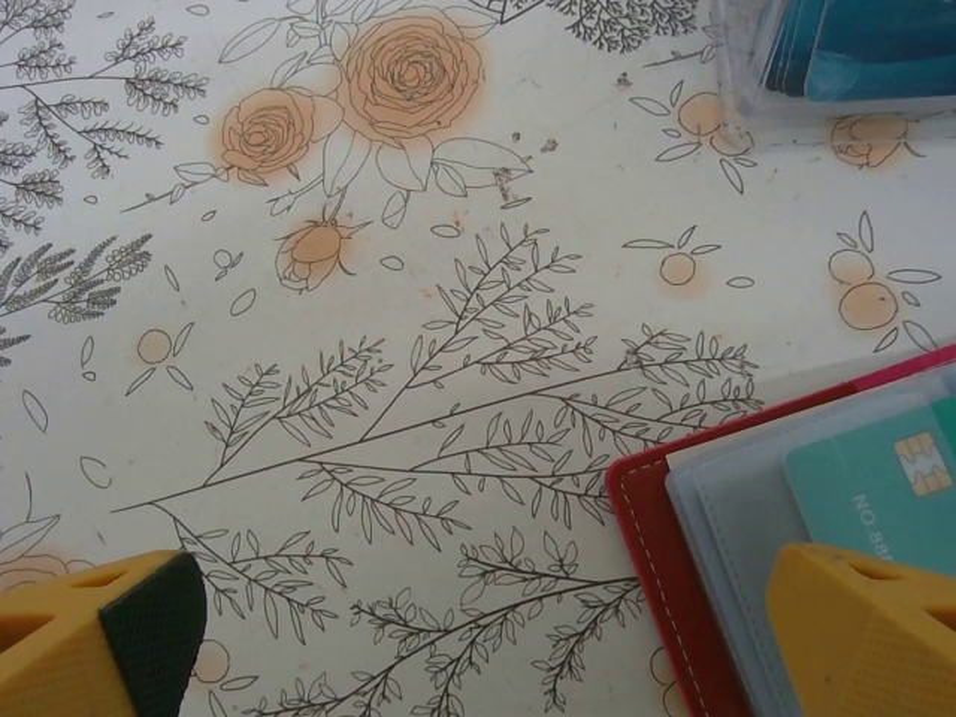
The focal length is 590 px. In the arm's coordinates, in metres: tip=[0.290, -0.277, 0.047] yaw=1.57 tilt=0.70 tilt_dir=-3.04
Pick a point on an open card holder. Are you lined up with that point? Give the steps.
Open card holder: pixel (646, 522)
Where the gripper would land if lowered straight down: (499, 558)
Error right in the image: about 0.032 m
Error up in the image: about 0.008 m
Image right, in the arm's axes = (cos(yaw), sin(yaw)) = (cos(1.57), sin(1.57)) = (0.001, 1.000)
Image up, in the arm's axes = (-sin(yaw), cos(yaw)) = (-1.000, 0.001)
Move = error right * image right + error up * image up = 0.032 * (0.001, 1.000) + 0.008 * (-1.000, 0.001) = (-0.008, 0.032) m
Target = tip + move = (0.290, -0.277) + (-0.008, 0.032) = (0.282, -0.245) m
Distance to move = sqrt((-0.008)^2 + 0.032^2) = 0.033 m
Lined up (within 0.02 m)? 0.033 >= 0.02, so no
